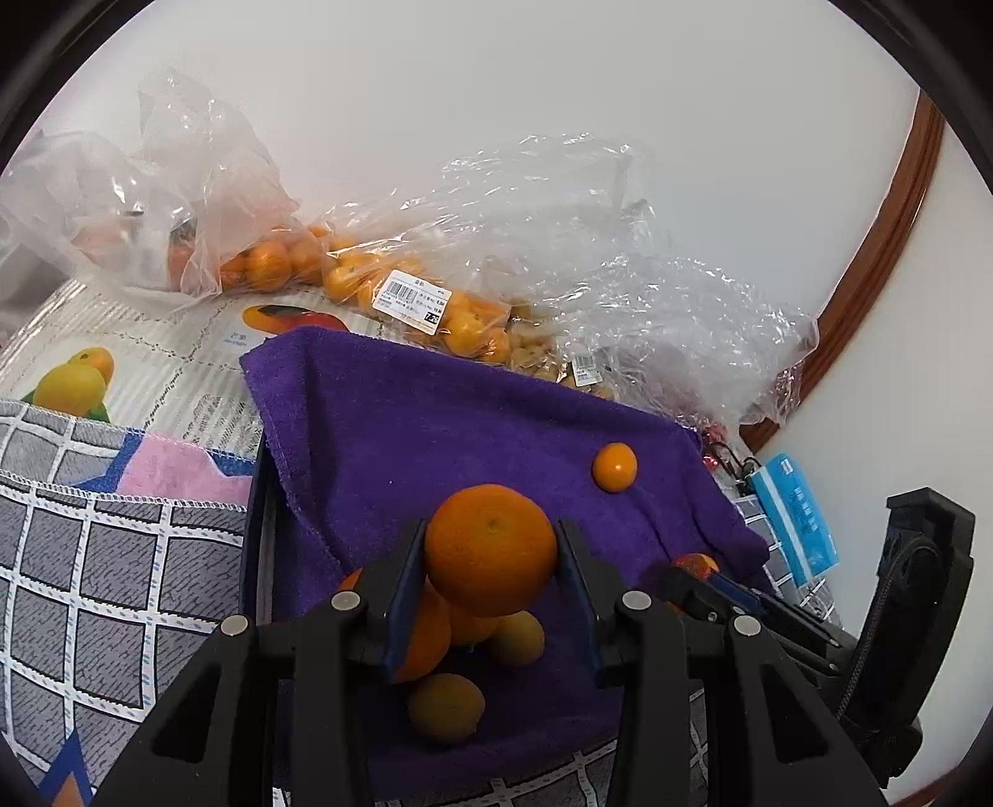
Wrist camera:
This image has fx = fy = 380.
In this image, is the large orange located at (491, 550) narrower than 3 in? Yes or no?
yes
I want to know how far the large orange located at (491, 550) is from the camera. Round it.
10 cm
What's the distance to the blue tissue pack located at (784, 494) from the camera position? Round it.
34 cm
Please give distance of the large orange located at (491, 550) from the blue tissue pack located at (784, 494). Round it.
42 cm
